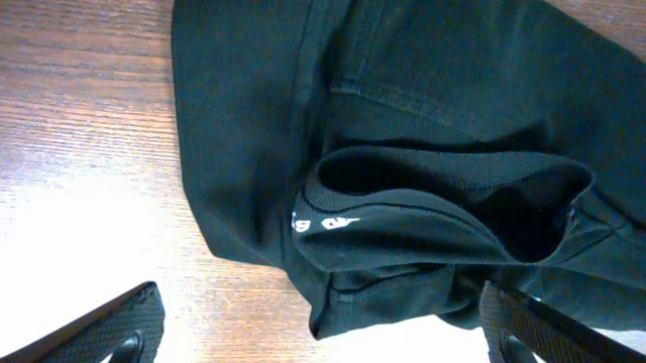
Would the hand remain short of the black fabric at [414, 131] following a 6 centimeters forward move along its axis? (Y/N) Y
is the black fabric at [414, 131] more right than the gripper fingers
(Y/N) Y
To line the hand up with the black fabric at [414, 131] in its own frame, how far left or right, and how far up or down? 4.8 centimeters right and 2.0 centimeters up
